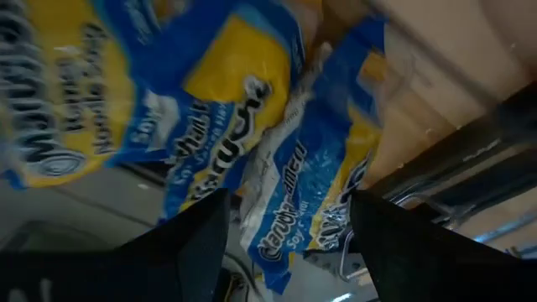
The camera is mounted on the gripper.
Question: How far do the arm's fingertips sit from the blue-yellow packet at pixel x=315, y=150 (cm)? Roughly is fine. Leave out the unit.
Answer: 3

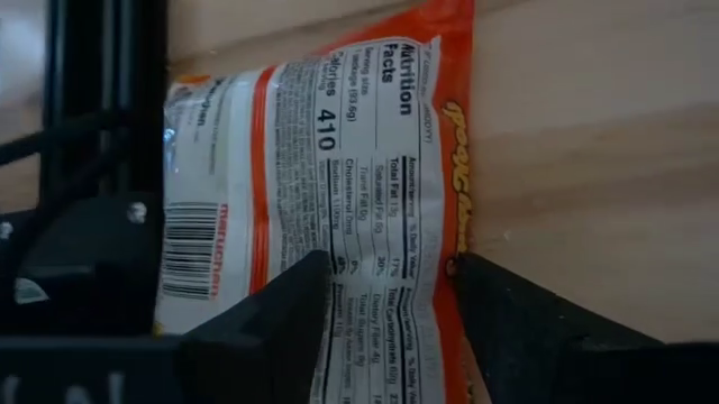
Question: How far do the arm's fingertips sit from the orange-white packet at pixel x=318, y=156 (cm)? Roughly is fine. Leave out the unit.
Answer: 4

